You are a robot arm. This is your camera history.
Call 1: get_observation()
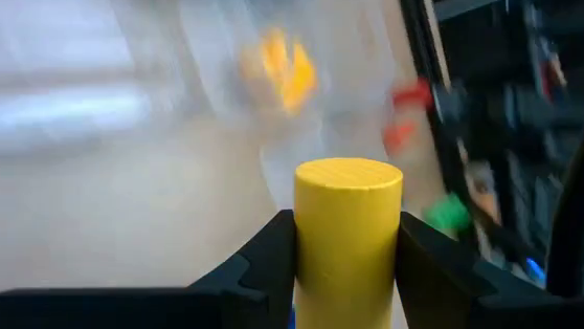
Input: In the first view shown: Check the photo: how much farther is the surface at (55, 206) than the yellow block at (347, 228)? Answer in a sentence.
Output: The surface at (55, 206) is farther from the camera than the yellow block at (347, 228) by 12 cm.
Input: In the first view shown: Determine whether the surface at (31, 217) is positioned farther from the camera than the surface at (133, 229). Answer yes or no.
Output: no
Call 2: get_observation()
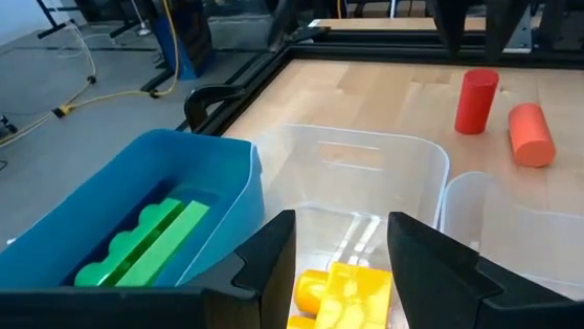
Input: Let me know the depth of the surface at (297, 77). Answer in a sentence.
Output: From the look of it, the surface at (297, 77) is 50 cm from the camera.
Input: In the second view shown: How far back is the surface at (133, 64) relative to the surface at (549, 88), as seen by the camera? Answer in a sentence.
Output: Depth-wise, the surface at (133, 64) exceeds the surface at (549, 88) by 291 cm.
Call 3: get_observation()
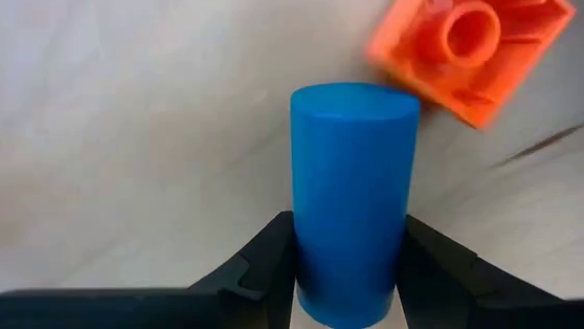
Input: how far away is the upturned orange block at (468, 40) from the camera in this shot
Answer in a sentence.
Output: The depth of the upturned orange block at (468, 40) is 8 cm.
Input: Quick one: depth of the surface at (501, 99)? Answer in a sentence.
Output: In this image, the depth of the surface at (501, 99) is roughly 8 cm.
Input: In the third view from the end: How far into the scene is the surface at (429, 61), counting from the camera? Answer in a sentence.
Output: The camera sees the surface at (429, 61) at a depth of 63 cm.
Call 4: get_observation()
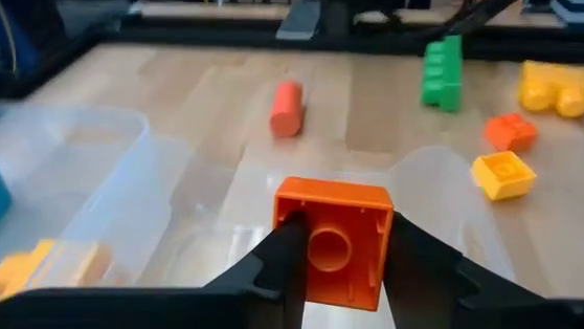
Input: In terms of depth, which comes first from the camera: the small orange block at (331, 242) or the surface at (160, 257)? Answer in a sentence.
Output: Of the surface at (160, 257) and the small orange block at (331, 242), the one nearer the lens is the small orange block at (331, 242).
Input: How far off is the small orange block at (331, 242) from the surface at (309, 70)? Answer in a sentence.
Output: The surface at (309, 70) and the small orange block at (331, 242) sit about 37 cm from each other.
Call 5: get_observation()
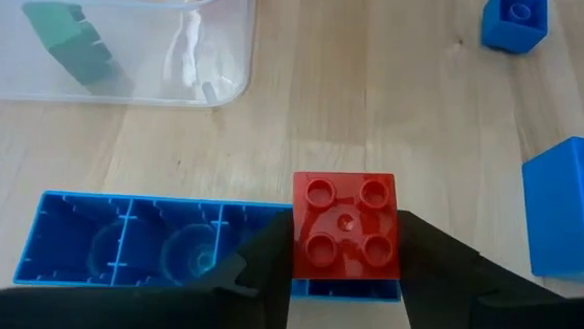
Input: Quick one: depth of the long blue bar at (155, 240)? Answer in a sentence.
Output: From the look of it, the long blue bar at (155, 240) is 13 cm from the camera.
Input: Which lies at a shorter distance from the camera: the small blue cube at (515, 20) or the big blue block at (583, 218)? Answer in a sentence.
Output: Comparing the small blue cube at (515, 20) with the big blue block at (583, 218), the nearer to the camera is the big blue block.
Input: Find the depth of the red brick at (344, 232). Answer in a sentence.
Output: From where the picture was taken, the red brick at (344, 232) is about 10 cm away.
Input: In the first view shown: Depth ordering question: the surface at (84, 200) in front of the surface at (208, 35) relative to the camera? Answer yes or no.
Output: yes
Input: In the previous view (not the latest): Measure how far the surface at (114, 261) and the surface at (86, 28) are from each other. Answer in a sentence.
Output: Measured in 3D, the distance from the surface at (114, 261) to the surface at (86, 28) is 43 cm.
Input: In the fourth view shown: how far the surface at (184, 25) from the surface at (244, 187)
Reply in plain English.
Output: Straight-line distance, the surface at (184, 25) to the surface at (244, 187): 37 cm.
